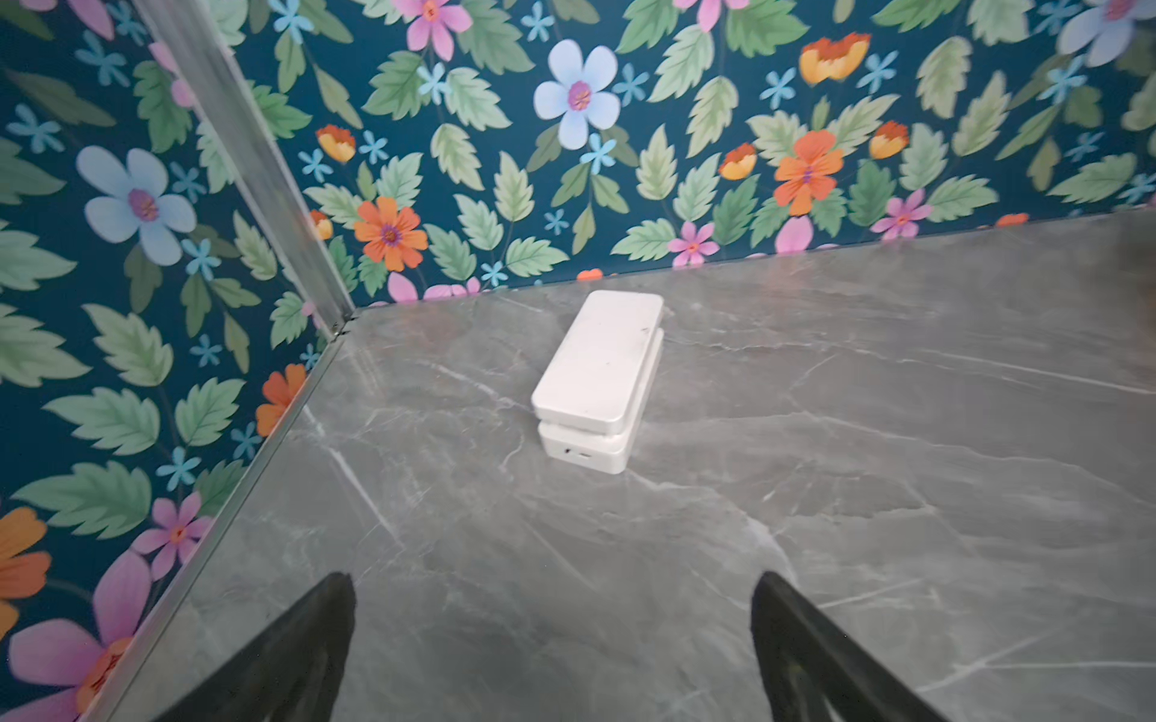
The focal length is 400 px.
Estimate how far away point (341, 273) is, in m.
0.536
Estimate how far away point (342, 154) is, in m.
0.452
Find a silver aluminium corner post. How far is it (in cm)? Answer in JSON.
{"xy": [251, 163], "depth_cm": 44.3}
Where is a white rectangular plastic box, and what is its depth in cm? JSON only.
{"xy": [594, 368], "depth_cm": 29.2}
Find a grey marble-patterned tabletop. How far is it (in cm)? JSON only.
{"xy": [877, 467], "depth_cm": 26.4}
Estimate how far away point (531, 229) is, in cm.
49.9
